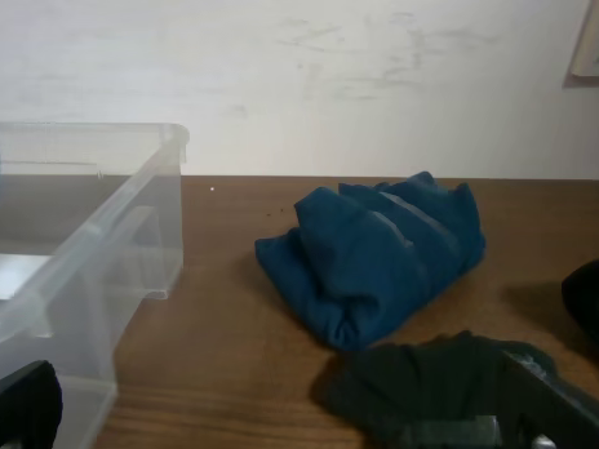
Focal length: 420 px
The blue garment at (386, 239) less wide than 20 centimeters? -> Yes
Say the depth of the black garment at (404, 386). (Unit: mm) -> ~255 millimeters
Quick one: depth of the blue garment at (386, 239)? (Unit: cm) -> ~30.6 centimeters
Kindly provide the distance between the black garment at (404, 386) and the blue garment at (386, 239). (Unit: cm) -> ~10.2 centimeters
